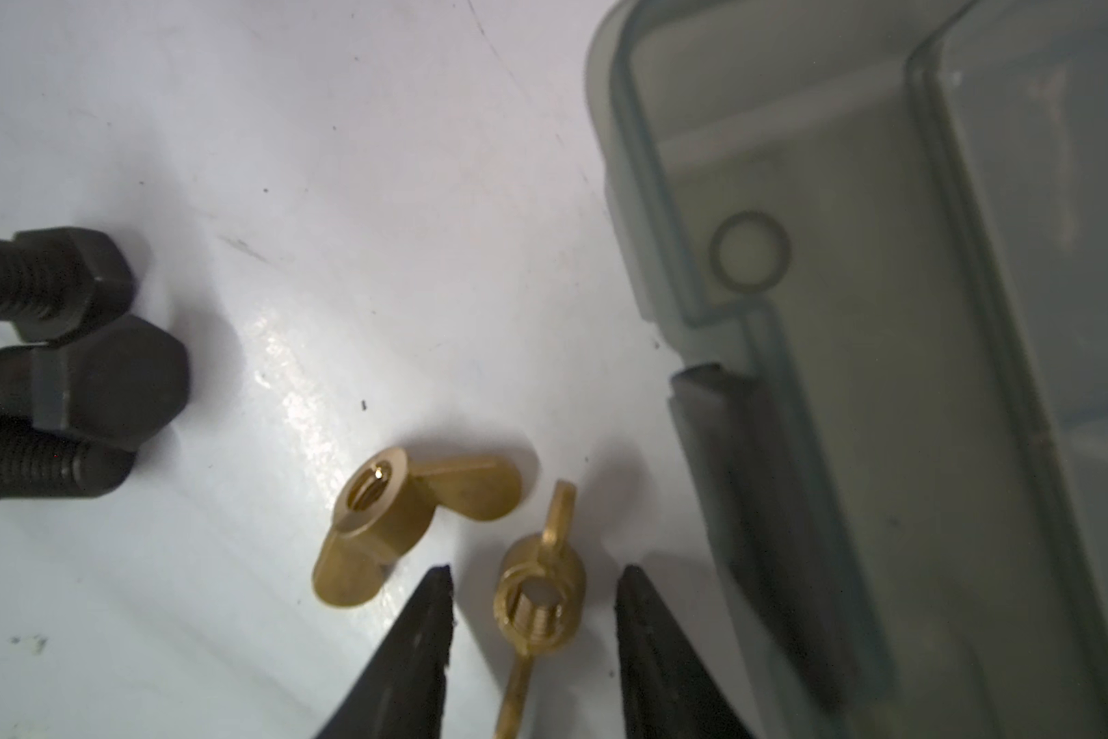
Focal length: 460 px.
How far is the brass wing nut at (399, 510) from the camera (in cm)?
8.7
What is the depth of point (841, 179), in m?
0.089
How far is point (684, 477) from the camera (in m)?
0.094
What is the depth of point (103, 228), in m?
0.107
